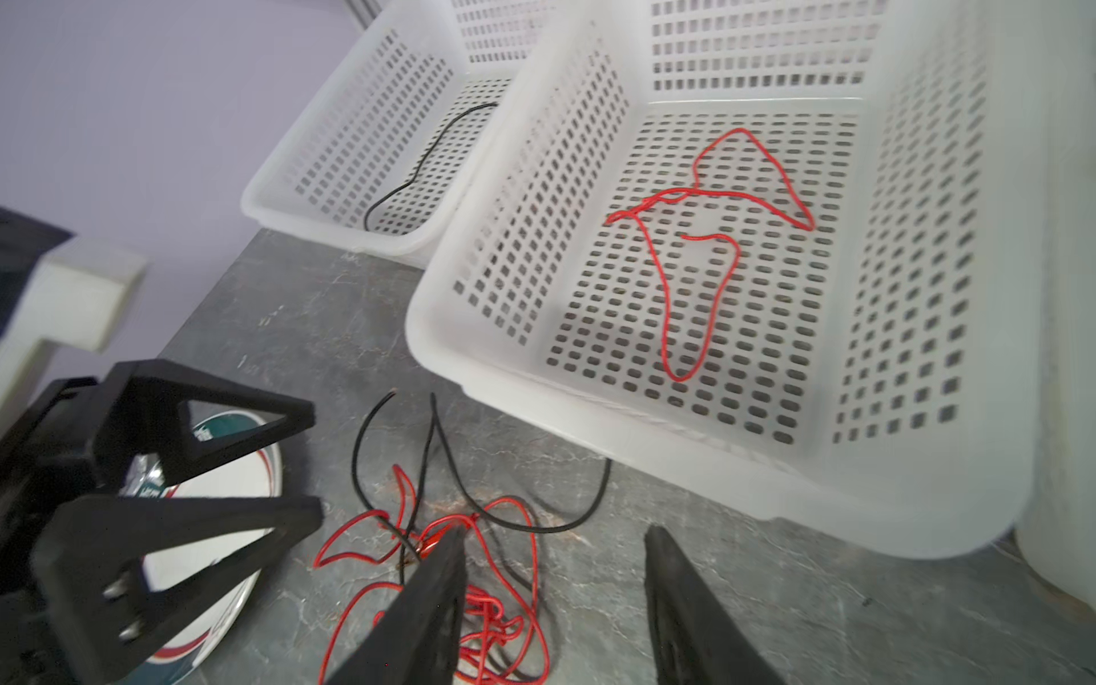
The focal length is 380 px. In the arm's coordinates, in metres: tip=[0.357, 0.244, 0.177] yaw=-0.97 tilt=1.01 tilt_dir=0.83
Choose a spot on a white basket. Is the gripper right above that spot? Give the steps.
White basket: at (850, 419)
Going straight down, the gripper lands at: (641, 550)
Gap right in the picture ~ 0.117 m
Gap up in the picture ~ 0.054 m
Picture right, in the arm's axes = (cos(yaw), sin(yaw)) = (cos(-0.97), sin(-0.97)) = (0.565, -0.825)
Picture up, in the arm's axes = (-sin(yaw), cos(yaw)) = (0.825, 0.565)
Move = gap right * picture right + gap up * picture up = 0.117 * (0.565, -0.825) + 0.054 * (0.825, 0.565) = (0.111, -0.066) m
Target = tip + move = (0.357, 0.244) + (0.111, -0.066) = (0.468, 0.178) m
Distance to move = sqrt(0.111**2 + (-0.066)**2) = 0.129 m
Lined up (within 0.02 m)? 0.129 >= 0.02, so no
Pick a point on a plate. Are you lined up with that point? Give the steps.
Plate: at (249, 476)
Going straight down, the gripper lands at: (641, 550)
Gap right in the picture ~ -0.348 m
Gap up in the picture ~ 0.058 m
Picture right, in the arm's axes = (cos(yaw), sin(yaw)) = (cos(-0.97), sin(-0.97)) = (0.565, -0.825)
Picture up, in the arm's axes = (-sin(yaw), cos(yaw)) = (0.825, 0.565)
Move = gap right * picture right + gap up * picture up = -0.348 * (0.565, -0.825) + 0.058 * (0.825, 0.565) = (-0.149, 0.320) m
Target = tip + move = (0.357, 0.244) + (-0.149, 0.320) = (0.208, 0.564) m
Distance to move = sqrt((-0.149)**2 + 0.320**2) = 0.353 m
Lined up (within 0.02 m)? 0.353 >= 0.02, so no
